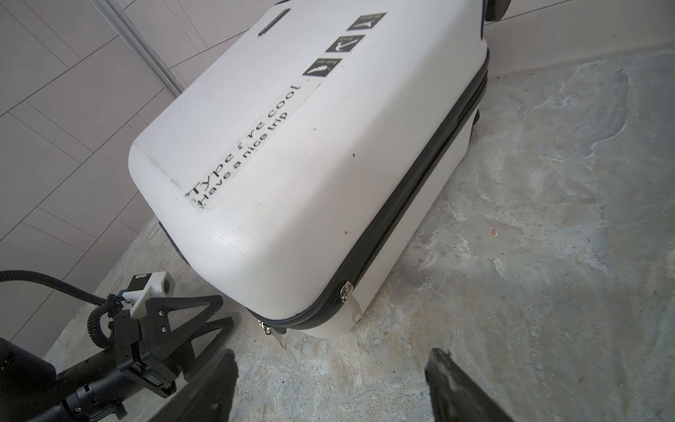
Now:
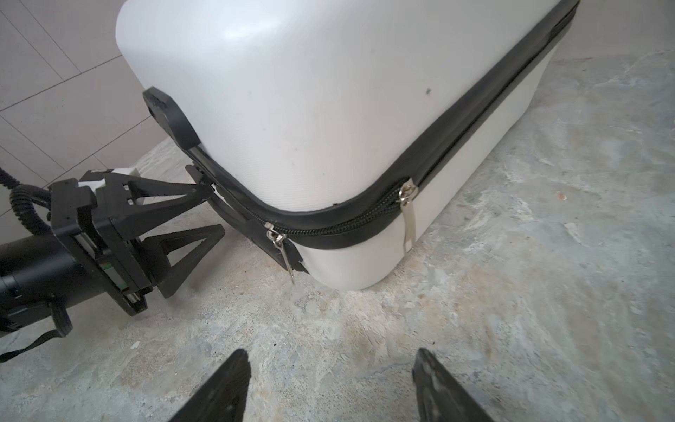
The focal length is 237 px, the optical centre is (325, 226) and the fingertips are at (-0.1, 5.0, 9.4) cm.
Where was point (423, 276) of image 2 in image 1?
[387, 315]
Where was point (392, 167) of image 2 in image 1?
[333, 278]
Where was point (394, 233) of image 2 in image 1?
[345, 312]
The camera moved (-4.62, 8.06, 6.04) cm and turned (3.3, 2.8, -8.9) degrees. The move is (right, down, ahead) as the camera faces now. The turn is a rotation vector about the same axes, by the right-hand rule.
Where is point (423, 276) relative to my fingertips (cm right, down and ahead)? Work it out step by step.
Match in image 1: (387, 315)
Lens distortion: small
With the camera's turn undone = (387, 315) rotated by (-3.3, -2.8, 8.9) degrees = (360, 338)
Shift in x = 360 - 423 = -63 px
Pixels from centre = 360 - 325 = 35 px
Depth = (focal length · move right - pixels from centre · move ahead) / shift = (237 · (-4.62) - 35 · 6.04) / (-63) = (-1094.94 - 211.4) / (-63) = -1306.34 / (-63) = 20.7 cm
Right of the camera ≈ 8.6 cm
Down from the camera ≈ 4.0 cm
From the fingertips = (right, down, depth) - fingertips = (8.6, 4.0, 20.7) - (-0.1, 5.0, 9.4) = (8.7, -1.0, 11.3) cm
Would closing now pinch that exact spot? no
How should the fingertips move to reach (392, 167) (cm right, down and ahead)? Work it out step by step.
Match in image 1: (333, 278)
Lens distortion: small
With the camera's turn undone = (333, 278) rotated by (-3.3, -2.8, 8.9) degrees = (312, 292)
Shift in y = 292 - 167 = 125 px
Pixels from centre = 292 - 226 = 66 px
Depth = (focal length · move down - pixels from centre · move ahead) / shift = (237 · 8.06 - 66 · 6.04) / 125 = (1910.22 - 398.64) / 125 = 1511.58 / 125 = 12.1 cm
Right of the camera ≈ 3.4 cm
Down from the camera ≈ -2.8 cm
From the fingertips = (right, down, depth) - fingertips = (3.4, -2.8, 12.1) - (-0.1, 5.0, 9.4) = (3.5, -7.8, 2.7) cm
Would closing now pinch that exact spot? no
